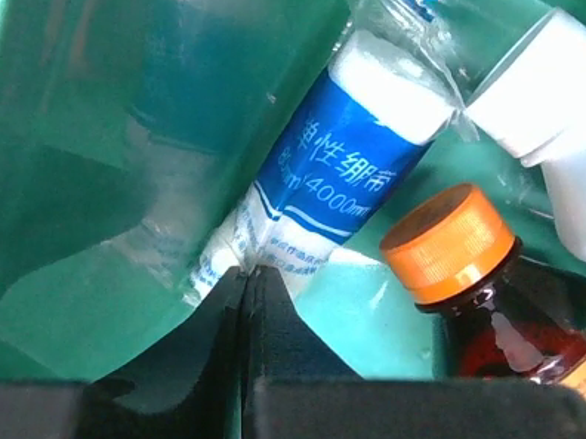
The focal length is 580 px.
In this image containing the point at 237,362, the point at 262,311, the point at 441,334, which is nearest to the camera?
the point at 237,362

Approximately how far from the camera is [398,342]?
0.180 m

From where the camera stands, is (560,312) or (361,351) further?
(361,351)

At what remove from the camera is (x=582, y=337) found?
0.398 feet

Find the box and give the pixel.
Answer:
[21,141]

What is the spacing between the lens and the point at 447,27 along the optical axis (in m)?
0.140

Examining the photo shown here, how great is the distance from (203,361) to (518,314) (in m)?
0.073

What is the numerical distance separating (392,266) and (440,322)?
0.017 metres

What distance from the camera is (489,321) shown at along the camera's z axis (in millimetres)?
127

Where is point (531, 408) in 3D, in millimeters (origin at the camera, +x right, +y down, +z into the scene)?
(13, 11, 33)

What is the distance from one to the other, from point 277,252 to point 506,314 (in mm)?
53

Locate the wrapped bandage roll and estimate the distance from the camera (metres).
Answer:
(339, 178), 0.126 metres

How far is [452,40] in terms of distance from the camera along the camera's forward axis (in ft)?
0.458

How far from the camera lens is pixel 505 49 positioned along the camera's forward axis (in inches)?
5.46

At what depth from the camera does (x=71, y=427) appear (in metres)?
0.032

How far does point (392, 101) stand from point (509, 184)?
0.186 ft

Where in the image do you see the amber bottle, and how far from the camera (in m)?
(568, 362), 0.120 m

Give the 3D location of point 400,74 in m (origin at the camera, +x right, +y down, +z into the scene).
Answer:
(0.021, -0.029, 0.115)

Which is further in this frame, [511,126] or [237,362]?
[511,126]

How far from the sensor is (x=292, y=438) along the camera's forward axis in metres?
0.032
